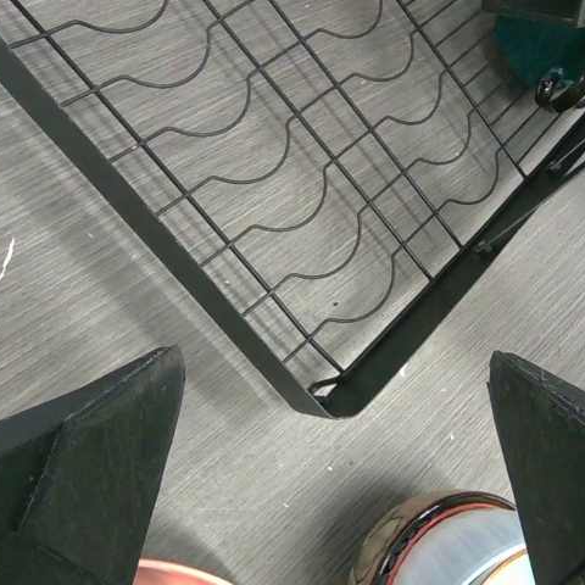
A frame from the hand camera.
[request] To push the mug at (561, 55) aside, should the gripper travel along the left or right part of the frame?
[reply] right
[request] If a right-to-left scan line sweeps across the photo, does it pass the gripper after or before the mug at (561, 55)?
[reply] after
